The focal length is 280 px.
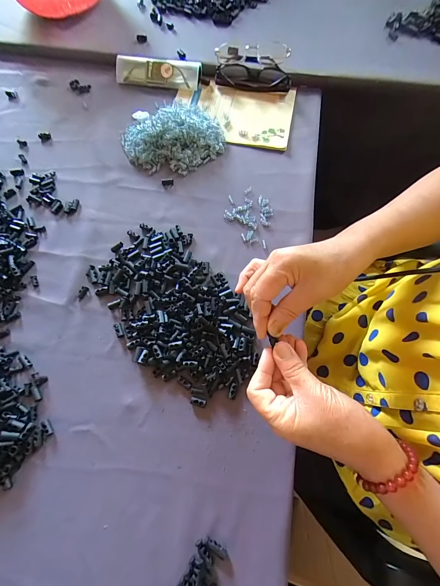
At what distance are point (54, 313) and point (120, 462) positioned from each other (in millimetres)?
209

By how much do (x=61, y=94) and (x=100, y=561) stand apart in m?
0.707

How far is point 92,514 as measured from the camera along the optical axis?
0.311 m

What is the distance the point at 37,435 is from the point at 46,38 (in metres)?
0.740

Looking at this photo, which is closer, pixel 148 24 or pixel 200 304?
pixel 200 304

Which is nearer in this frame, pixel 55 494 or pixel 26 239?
pixel 55 494

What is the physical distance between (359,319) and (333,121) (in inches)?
15.44

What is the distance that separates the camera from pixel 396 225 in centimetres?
29.5

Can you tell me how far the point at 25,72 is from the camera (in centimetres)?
54.7

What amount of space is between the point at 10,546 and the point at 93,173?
496 mm

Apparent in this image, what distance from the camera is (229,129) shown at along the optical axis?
0.483 m

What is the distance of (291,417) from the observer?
24.8cm

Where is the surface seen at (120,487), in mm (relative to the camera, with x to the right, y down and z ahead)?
(-112, 218, 317)

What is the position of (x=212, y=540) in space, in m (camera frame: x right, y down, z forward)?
(-0.008, 0.258, 0.295)

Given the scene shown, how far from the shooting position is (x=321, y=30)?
59.1 centimetres

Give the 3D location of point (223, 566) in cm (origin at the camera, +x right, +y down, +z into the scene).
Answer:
(0.4, 27.8, 28.8)

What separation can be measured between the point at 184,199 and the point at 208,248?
9.4cm

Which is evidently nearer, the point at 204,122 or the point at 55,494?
the point at 55,494

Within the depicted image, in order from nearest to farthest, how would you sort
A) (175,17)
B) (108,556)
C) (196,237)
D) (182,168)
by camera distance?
1. (108,556)
2. (196,237)
3. (182,168)
4. (175,17)

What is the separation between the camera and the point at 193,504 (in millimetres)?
309

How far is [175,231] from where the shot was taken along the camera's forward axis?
414mm

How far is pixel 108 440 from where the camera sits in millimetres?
332

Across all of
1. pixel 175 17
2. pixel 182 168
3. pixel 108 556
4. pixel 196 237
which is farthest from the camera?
pixel 175 17
